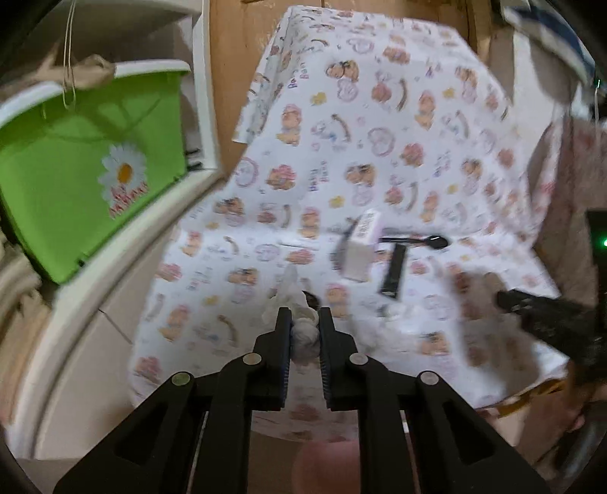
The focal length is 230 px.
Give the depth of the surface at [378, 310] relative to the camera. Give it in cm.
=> 22.0 centimetres
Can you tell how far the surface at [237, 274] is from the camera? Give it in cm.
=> 26.5 centimetres
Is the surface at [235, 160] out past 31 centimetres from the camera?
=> Yes
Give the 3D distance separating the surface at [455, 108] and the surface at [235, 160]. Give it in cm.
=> 48.6 centimetres
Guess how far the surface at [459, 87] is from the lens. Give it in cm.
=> 18.7 centimetres
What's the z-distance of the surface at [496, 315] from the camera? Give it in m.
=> 0.195 metres
